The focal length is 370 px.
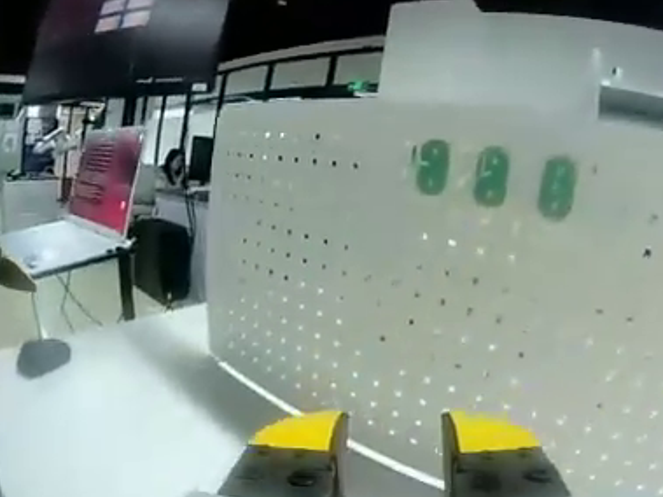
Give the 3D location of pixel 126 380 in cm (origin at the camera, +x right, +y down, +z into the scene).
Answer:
(-29.6, 18.4, 44.3)

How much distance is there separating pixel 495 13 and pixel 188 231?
291.0cm

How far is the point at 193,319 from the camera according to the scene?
0.673 meters

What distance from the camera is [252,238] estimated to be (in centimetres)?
44.0

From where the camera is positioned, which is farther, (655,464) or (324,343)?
(324,343)

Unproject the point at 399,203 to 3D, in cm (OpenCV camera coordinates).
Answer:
(5.8, -3.8, 31.3)

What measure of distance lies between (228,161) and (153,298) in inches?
95.06

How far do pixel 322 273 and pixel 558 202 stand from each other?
0.765ft

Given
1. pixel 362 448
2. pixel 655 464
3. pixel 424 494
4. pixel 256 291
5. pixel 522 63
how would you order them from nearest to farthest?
pixel 655 464 < pixel 424 494 < pixel 362 448 < pixel 256 291 < pixel 522 63

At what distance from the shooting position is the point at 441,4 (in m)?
2.520

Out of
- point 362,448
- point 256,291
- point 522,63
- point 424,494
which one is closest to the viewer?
point 424,494

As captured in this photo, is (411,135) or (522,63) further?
(522,63)

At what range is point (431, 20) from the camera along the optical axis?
258.5 cm

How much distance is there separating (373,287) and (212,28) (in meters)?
0.561

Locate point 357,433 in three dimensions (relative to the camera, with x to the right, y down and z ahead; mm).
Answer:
(23, 206, 376)

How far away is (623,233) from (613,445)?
0.594 ft

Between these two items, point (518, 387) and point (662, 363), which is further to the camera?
point (518, 387)

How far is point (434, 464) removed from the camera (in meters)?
0.319

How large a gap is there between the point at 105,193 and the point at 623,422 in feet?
3.131

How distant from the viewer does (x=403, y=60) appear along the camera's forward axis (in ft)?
9.056

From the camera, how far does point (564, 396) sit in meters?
0.237

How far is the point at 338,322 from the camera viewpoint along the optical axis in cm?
37.2

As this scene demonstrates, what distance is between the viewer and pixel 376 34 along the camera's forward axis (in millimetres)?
3300
